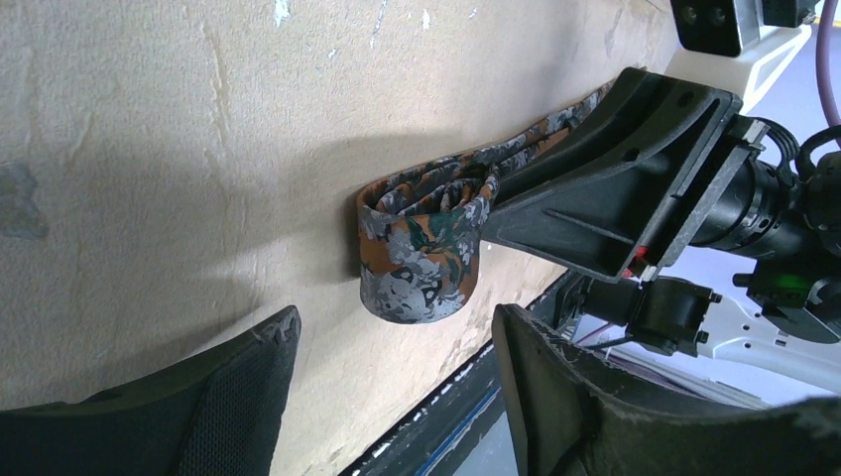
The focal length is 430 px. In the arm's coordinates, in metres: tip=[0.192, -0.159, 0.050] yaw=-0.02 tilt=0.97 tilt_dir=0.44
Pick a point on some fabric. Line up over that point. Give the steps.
Fabric: at (430, 240)
Where the gripper would land: (318, 274)
Offset right in the picture ≈ 0.023 m
Offset up in the picture ≈ 0.018 m
Picture right, in the arm's axes = (cos(yaw), sin(yaw)) = (cos(-0.02), sin(-0.02)) = (1.000, -0.020)
Picture up, in the arm's axes = (-sin(yaw), cos(yaw)) = (0.020, 1.000)
Move = offset right × picture right + offset up × picture up = 0.023 × (1.000, -0.020) + 0.018 × (0.020, 1.000) = (0.023, 0.018) m
Target = tip + move = (0.192, -0.159) + (0.023, 0.018) = (0.215, -0.141) m
Distance to move = √(0.023² + 0.018²) = 0.029 m
Lined up before moving (within 0.02 m)? 0.029 ≥ 0.02, so no
